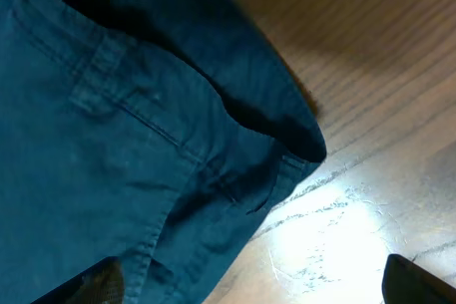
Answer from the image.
Q1. Work out how far left or right the navy garment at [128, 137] is from the claw. In millimetres, please. Leave out the unit. Count right as positive.
A1. -74

Q2. Up or down from the gripper's aim in the wrist cam: how far to the navy garment (millimetres)? Leave out the unit. Positive means down.
A2. -6

Q3. Along the gripper's pointing direction, how far is the fingertip plane from the navy garment (millimetres)? Leave out the unit.
A3. 110

